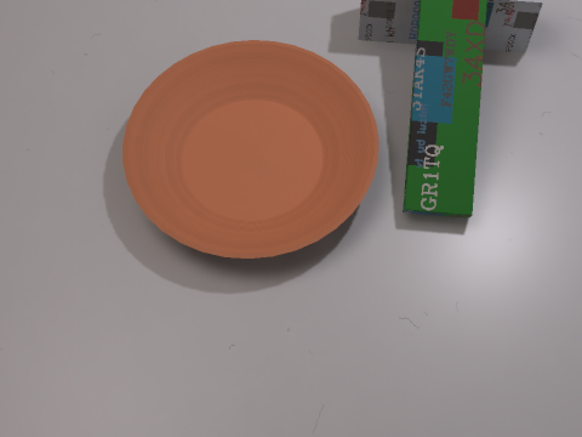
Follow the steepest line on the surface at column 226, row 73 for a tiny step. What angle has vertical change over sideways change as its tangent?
33 degrees
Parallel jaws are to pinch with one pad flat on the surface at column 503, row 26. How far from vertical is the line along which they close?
90 degrees
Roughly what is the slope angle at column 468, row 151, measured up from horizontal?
21 degrees
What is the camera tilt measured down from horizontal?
63 degrees
